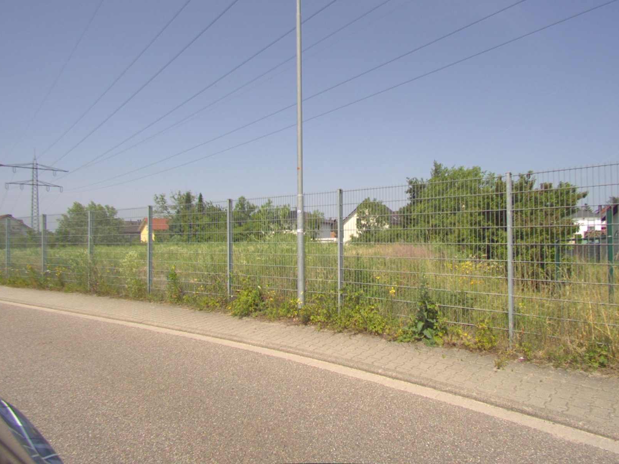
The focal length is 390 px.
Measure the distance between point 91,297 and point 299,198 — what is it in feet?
20.9

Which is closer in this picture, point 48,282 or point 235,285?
point 235,285

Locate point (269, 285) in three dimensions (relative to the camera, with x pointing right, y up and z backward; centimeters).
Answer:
(-77, -101, -745)

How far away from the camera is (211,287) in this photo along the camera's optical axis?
9.03 meters

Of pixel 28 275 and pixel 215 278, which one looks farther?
pixel 28 275

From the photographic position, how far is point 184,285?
933 centimetres

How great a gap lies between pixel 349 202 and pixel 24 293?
9.59m

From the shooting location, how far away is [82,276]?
10.3 m

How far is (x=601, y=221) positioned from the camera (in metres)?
3.87

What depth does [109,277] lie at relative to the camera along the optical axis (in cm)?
998

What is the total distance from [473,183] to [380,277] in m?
24.8

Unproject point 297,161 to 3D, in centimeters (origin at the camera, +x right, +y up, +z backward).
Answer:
(-19, 112, -636)

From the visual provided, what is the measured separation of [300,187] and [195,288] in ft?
11.3

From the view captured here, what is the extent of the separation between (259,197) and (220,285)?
181 centimetres

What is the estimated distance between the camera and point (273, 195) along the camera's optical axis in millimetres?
6989

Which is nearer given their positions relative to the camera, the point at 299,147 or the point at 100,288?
the point at 299,147

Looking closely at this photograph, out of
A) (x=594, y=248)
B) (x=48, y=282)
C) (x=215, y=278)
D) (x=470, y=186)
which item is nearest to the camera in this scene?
(x=594, y=248)

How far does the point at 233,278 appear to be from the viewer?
294 inches

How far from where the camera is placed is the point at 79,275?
11.4 metres

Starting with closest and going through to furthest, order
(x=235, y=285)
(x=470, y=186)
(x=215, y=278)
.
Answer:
(x=235, y=285)
(x=215, y=278)
(x=470, y=186)

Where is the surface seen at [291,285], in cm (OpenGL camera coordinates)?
(-35, -105, -786)

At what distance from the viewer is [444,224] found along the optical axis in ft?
95.1

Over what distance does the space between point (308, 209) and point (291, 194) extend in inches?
18.0
